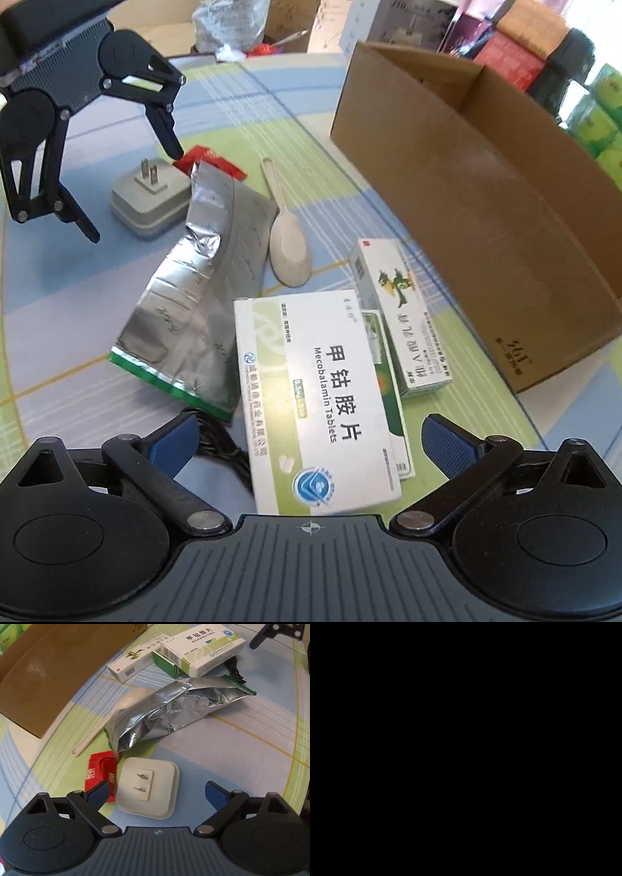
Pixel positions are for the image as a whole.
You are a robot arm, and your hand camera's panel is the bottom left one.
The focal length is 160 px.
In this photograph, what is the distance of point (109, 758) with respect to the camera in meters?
0.20

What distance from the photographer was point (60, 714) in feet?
0.83

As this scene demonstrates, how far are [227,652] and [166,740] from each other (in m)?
0.15

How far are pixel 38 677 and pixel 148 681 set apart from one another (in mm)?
177

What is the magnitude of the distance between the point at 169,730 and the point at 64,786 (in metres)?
0.17

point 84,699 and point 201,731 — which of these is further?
point 84,699

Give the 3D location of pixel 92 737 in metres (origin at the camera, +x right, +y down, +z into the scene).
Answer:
(-0.089, -0.017, 0.218)

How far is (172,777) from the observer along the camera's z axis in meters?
0.16

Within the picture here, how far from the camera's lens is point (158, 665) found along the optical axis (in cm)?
25.0

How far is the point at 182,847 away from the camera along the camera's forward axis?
0.164 feet

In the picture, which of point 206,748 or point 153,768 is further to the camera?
point 206,748

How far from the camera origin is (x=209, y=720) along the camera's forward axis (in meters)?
0.20

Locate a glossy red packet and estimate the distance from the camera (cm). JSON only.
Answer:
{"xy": [97, 770], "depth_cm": 17.9}

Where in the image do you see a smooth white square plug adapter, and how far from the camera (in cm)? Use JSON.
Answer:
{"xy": [148, 786], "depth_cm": 15.4}

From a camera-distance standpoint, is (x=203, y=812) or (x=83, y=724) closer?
(x=203, y=812)

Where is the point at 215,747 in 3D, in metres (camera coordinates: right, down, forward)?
(0.073, -0.003, 0.190)

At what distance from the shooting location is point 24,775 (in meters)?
0.22

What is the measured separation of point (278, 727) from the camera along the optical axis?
7.13 inches

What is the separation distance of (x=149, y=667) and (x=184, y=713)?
0.13 m
